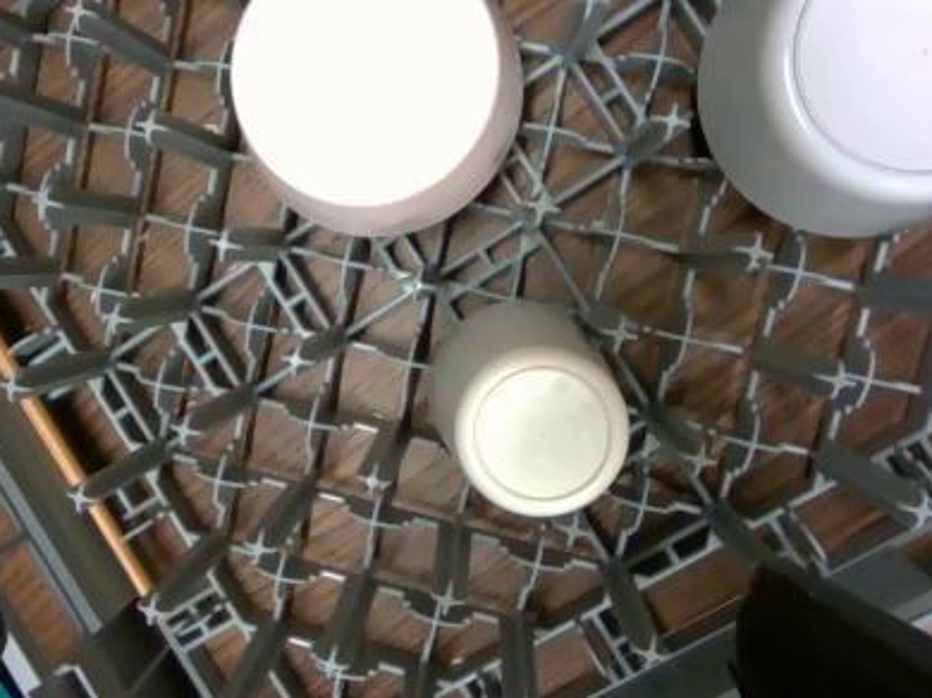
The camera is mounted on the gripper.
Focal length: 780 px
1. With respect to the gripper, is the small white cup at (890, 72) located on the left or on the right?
Right
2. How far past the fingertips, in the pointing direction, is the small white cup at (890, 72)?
About 0.186 metres
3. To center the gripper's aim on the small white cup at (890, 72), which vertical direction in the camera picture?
Up
